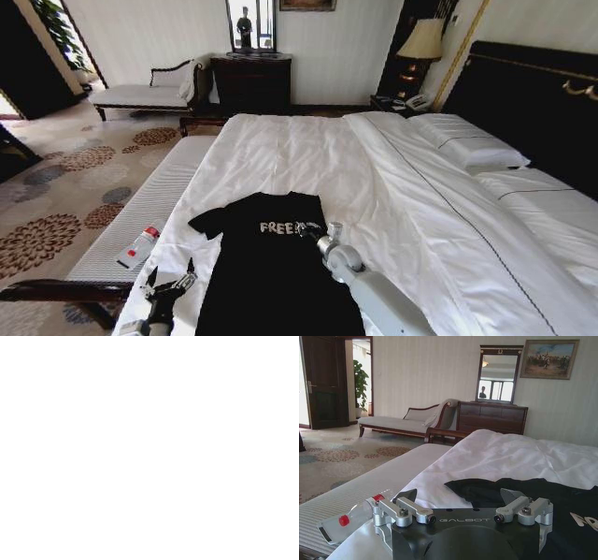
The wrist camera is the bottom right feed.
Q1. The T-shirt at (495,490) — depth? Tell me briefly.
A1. Approximately 0.50 metres.

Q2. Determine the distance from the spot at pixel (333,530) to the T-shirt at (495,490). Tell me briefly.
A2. I'd say 0.50 metres.

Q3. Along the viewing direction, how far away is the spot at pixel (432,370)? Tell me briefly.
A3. Estimated at 3.70 metres.

